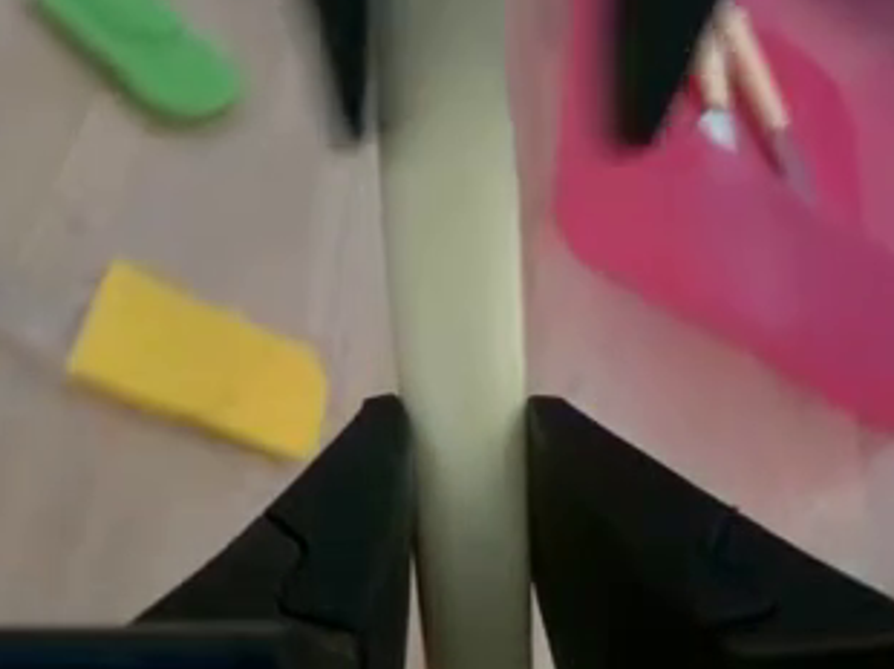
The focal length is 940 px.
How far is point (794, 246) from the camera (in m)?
0.277
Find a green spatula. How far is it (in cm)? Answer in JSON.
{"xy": [139, 41], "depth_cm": 25.8}
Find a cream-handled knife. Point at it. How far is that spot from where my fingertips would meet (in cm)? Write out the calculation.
Where the fingertips would meet: at (468, 443), depth ~ 10.9 cm
Cream-handled knife: at (454, 272), depth ~ 10.7 cm
Ahead = object depth - fingertip depth = 10.7 - 10.9 = -0.2 cm
Right of the fingertips ~ -0.2 cm
Down from the fingertips ~ -2.0 cm
Distance = sqrt(ahead**2 + right**2 + down**2) = sqrt((-0.2)**2 + (-0.2)**2 + (-2.0)**2) = 2.0 cm
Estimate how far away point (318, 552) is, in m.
0.069
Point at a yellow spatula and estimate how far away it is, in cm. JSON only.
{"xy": [200, 361], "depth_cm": 21.5}
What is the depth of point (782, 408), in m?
0.319
